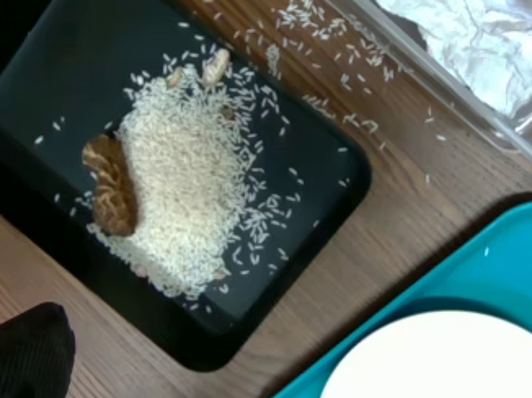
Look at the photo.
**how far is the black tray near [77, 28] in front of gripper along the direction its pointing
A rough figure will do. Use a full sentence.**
The black tray near [77, 28] lies ahead of the gripper tips, along the gripper axis, by 30cm.

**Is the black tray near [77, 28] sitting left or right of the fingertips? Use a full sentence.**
In this image, the black tray near [77, 28] sits on the gripper's left.

